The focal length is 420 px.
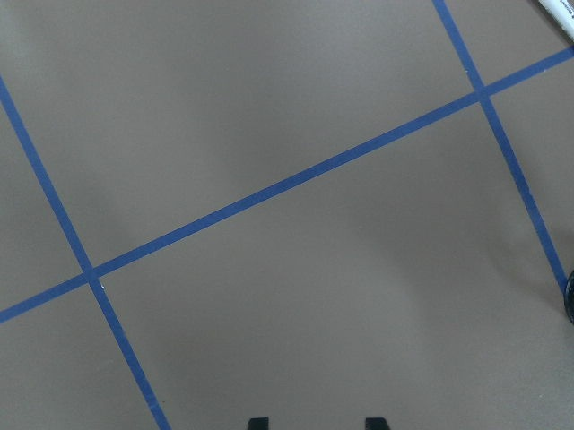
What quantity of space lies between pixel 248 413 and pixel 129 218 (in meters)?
0.22

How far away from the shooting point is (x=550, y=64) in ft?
1.26

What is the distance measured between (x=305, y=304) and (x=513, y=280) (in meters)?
0.20

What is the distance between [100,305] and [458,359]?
343 mm

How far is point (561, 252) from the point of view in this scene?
390mm

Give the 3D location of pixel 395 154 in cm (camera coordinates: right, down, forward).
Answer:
(10.0, -5.8, 38.7)

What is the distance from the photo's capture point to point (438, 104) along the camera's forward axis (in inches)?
15.16

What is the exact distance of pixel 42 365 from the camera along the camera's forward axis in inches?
15.52

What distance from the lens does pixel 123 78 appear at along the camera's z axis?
1.260 ft

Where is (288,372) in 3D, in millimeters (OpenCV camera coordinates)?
(1, 148, 395)

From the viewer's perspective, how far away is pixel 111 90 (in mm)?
385

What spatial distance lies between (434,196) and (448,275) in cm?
7.5

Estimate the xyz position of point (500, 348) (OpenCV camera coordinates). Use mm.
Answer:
(203, 126, 394)

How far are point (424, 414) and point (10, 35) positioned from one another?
0.53 metres

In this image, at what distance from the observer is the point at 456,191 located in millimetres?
388

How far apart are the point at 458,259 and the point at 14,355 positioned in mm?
430

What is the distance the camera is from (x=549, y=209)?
1.276 feet

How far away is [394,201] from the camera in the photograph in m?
0.39
